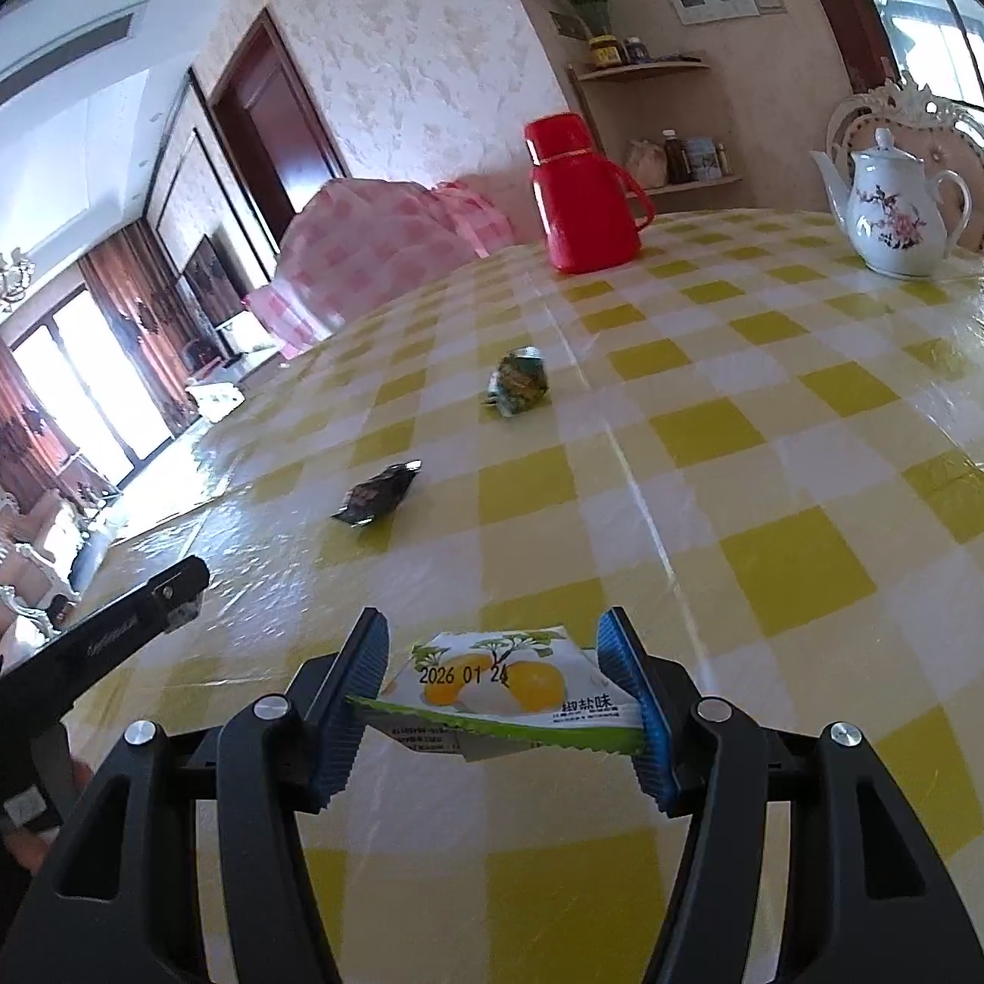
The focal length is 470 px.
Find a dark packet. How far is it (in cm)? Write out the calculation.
Location: (375, 496)
Endpoints: (337, 519), (415, 474)
Size in the image = sqrt((415 - 337)^2 + (519 - 474)^2) = 90 px
True size: about 5.8 cm
Distance from the camera = focal length * true size / size in the image = 470 * 5.8 / 90 = 30.3 cm
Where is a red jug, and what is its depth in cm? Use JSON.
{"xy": [576, 182], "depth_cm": 49.8}
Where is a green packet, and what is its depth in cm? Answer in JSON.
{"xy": [475, 695], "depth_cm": 8.9}
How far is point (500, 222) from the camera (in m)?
1.214
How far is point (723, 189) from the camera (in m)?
0.971
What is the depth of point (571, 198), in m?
0.514
